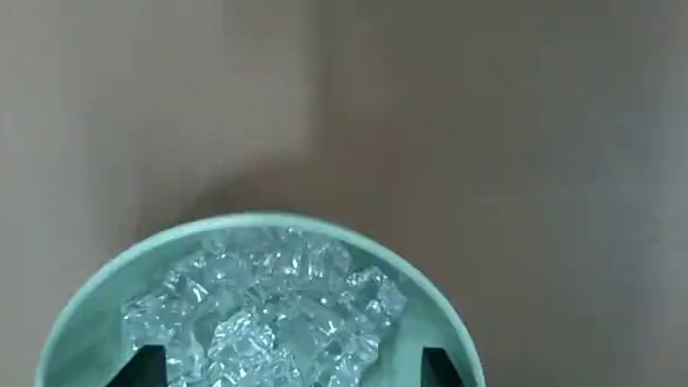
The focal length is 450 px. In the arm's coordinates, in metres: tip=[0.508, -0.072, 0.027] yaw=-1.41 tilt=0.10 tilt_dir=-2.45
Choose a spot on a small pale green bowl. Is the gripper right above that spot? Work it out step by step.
Small pale green bowl: pixel (76, 307)
Going straight down, the gripper lands at: (296, 337)
Gap right in the image ≈ -0.060 m
Gap up in the image ≈ 0.031 m
Image right, in the arm's axes = (cos(yaw), sin(yaw)) = (cos(-1.41), sin(-1.41)) = (0.160, -0.987)
Image up, in the arm's axes = (-sin(yaw), cos(yaw)) = (0.987, 0.160)
Move = gap right · image right + gap up · image up = -0.060 · (0.160, -0.987) + 0.031 · (0.987, 0.160) = (0.021, 0.064) m
New position = tip + move = (0.508, -0.072) + (0.021, 0.064) = (0.529, -0.008) m
Distance to move = √(0.021² + 0.064²) = 0.067 m
Lined up (within 0.02 m)? 0.067 ≥ 0.02, so no
